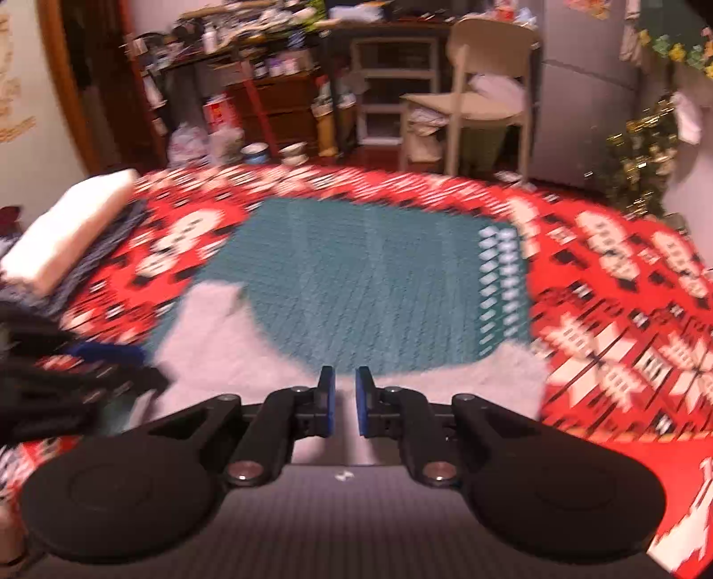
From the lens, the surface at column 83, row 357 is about 5.5 in away.
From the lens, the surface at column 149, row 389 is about 6.8 in away.
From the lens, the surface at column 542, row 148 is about 48.6 in away.
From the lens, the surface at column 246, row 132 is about 67.4 in away.
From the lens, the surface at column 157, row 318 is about 10.5 in away.
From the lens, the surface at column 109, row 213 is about 13.5 in away.
